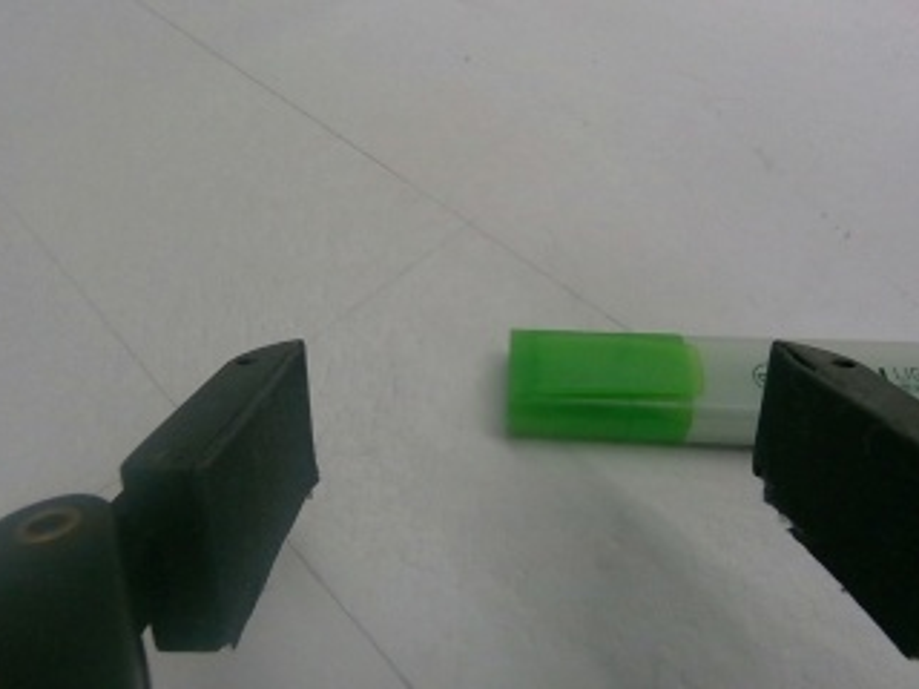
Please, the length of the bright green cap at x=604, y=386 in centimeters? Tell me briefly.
Approximately 4.2 cm.
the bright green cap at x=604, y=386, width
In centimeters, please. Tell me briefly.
Probably around 2.3 cm.
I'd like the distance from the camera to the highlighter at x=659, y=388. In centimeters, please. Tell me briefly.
Depth: 13.6 cm.
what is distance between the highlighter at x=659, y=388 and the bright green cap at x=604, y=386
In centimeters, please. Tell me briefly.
Roughly 1.2 cm.
